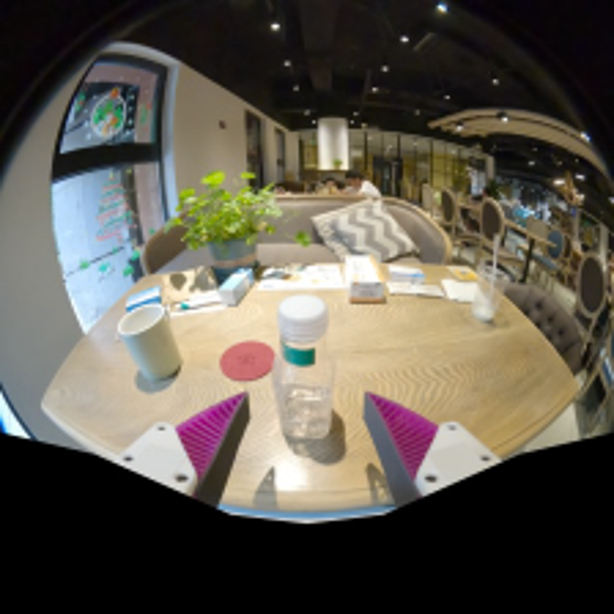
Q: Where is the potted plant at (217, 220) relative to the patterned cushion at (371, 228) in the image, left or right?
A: Left
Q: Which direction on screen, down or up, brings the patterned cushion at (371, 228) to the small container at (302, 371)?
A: Down
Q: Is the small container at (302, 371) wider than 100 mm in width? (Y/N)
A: N
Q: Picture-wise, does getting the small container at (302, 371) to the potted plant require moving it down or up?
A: Up
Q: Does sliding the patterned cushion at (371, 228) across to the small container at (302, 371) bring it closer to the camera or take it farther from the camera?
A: Closer
